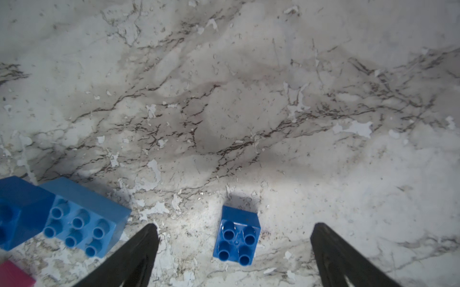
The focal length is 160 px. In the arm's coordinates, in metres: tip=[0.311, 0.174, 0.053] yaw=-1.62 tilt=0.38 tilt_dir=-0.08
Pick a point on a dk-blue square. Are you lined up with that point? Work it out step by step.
Dk-blue square: pixel (236, 236)
Going straight down, the gripper lands at: (231, 200)
Offset right in the image ≈ 0.003 m
Offset up in the image ≈ -0.019 m
Image right, in the arm's axes = (cos(yaw), sin(yaw)) = (cos(-1.62), sin(-1.62)) = (-0.049, -0.999)
Image up, in the arm's axes = (-sin(yaw), cos(yaw)) = (0.999, -0.049)
Move = offset right · image right + offset up · image up = 0.003 · (-0.049, -0.999) + (-0.019) · (0.999, -0.049) = (-0.019, -0.002) m
Goal = tip + move = (0.311, 0.174) + (-0.019, -0.002) = (0.292, 0.172) m
Distance to move = √((-0.019)² + (-0.002)²) = 0.019 m
Lined up (within 0.02 m)? 0.019 < 0.02, so yes
